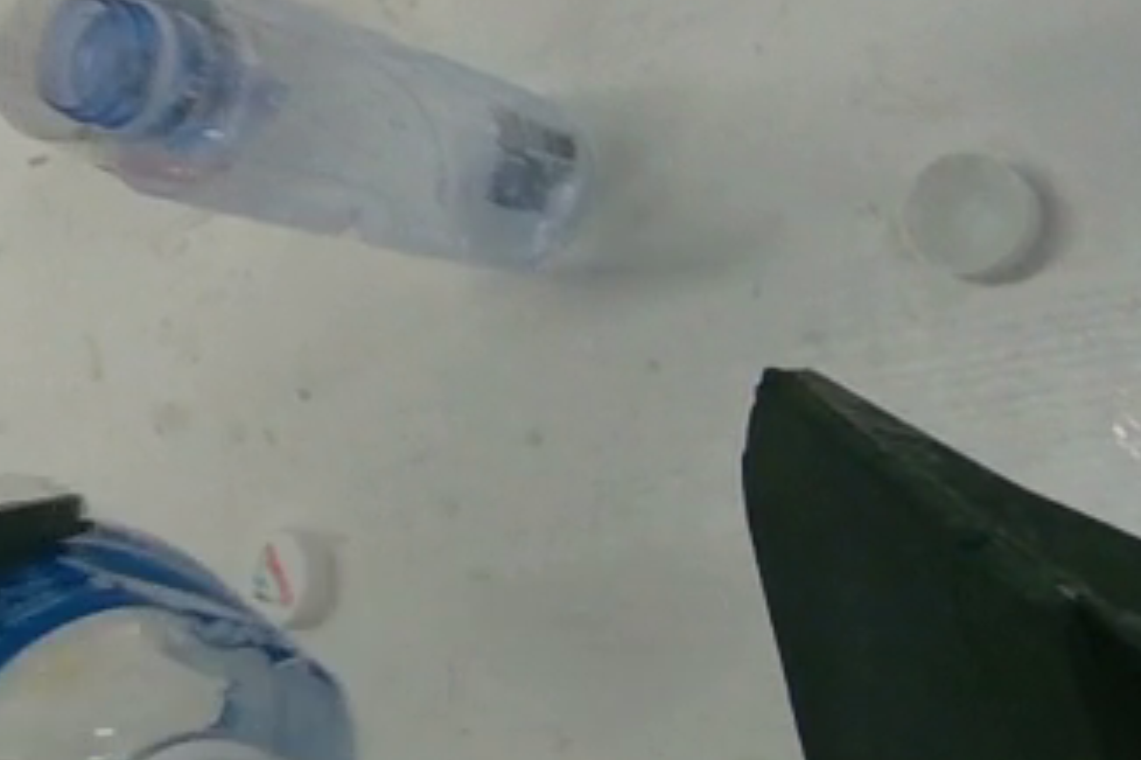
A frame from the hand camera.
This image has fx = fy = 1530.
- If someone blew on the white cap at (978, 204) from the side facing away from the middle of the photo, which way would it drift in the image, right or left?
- left
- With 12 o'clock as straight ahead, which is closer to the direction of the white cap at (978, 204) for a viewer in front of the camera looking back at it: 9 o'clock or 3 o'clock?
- 9 o'clock
